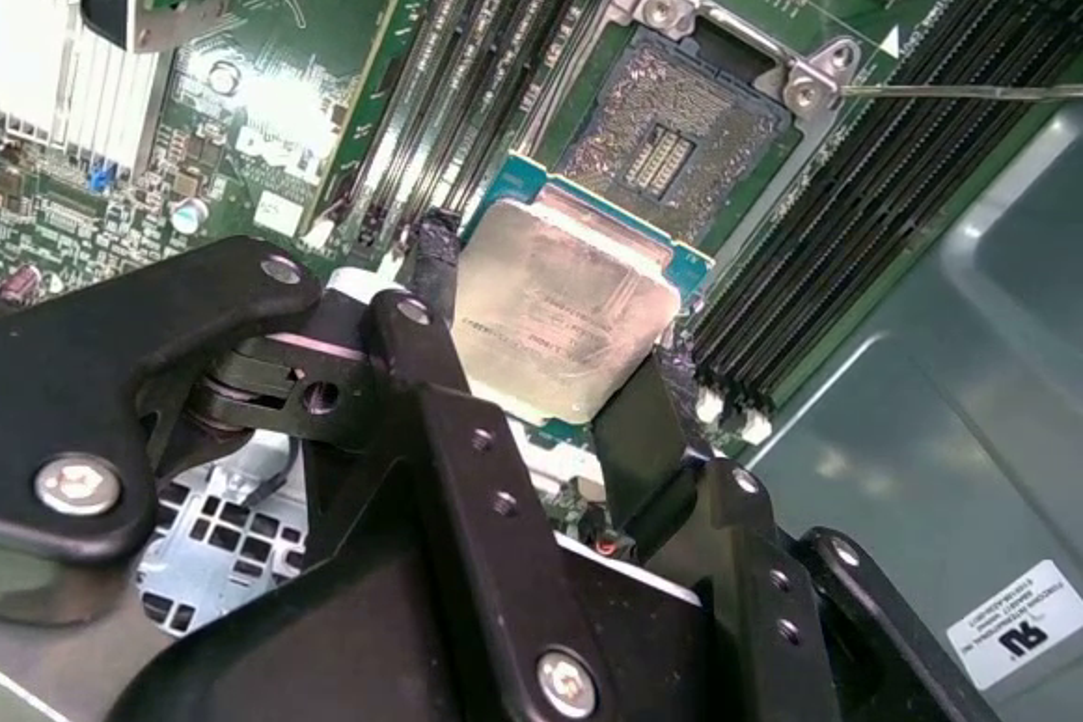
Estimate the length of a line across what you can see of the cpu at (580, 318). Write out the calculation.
Real span ≈ 4.3 cm
Edge pixels: (461, 253), (647, 354)
Span in the image = √((647 − 461)² + (354 − 253)²) = 212 px
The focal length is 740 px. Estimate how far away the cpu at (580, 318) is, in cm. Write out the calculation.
Depth = focal length × real span ÷ span in the image = 740 × 4.3 ÷ 212 = 15.0 cm
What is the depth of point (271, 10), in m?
0.197
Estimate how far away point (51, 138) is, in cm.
21.1
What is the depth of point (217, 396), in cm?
10.2
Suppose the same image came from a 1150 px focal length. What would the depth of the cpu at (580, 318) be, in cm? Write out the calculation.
Depth = focal length × real span ÷ span in the image = 1150 × 4.3 ÷ 212 = 23.3 cm
